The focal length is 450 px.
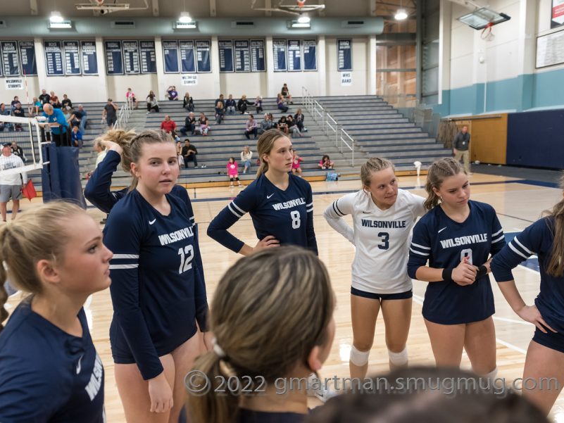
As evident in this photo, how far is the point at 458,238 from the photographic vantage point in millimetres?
2888

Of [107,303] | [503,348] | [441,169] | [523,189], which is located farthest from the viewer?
[523,189]

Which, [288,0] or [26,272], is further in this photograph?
[288,0]

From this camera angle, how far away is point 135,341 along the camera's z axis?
2.12m

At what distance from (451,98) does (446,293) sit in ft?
83.9

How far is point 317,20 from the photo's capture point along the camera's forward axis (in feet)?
86.5

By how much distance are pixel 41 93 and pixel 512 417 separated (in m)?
26.7

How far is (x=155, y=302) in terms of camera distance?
2.36 metres

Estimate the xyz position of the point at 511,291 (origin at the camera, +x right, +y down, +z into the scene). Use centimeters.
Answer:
(137, 48, 267)

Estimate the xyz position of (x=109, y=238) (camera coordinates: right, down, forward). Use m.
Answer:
(-0.84, 0.13, 2.19)

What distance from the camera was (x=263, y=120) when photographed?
2186 centimetres

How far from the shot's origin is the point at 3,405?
1.17 metres

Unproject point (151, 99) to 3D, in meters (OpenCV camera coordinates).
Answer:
(-6.91, -5.93, 23.80)

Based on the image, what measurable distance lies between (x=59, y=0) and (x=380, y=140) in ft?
61.9

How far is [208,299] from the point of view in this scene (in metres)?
5.60

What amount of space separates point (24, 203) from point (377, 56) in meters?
23.9

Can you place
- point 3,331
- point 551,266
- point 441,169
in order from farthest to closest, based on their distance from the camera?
point 441,169, point 551,266, point 3,331

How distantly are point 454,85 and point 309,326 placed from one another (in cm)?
2722

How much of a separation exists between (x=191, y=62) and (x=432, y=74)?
589 inches

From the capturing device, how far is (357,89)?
1114 inches

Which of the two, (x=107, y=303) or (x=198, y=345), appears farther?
(x=107, y=303)

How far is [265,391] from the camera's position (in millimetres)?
1192

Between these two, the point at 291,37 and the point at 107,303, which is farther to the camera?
the point at 291,37
